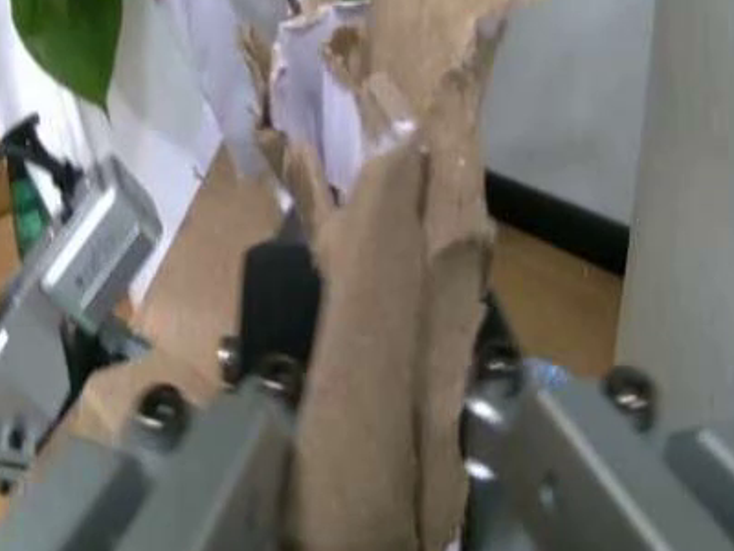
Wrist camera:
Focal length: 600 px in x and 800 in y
Which is nearer to the camera, would you say: the point at (591, 302) or the point at (723, 2)? Answer: point at (723, 2)
How far is the point at (553, 274) from where the picture was taken? I need it in m. Roughly is fine. Digits only. Answer: 0.90
Which would the camera see as farther away: the point at (85, 24) or the point at (725, 92)? Answer: point at (85, 24)
How far does the camera sit from the point at (705, 72)? I need it in m. Roughly is fine. Digits only. Answer: 0.27
Next, the distance between the point at (725, 92) and the point at (723, 2). I need it in m. Roughly is fine. Digits only. Answer: 0.03
Tell me the distance from the viewpoint to the point at (703, 48). I need it in m. Roughly is fine. Digits only. Answer: 0.27
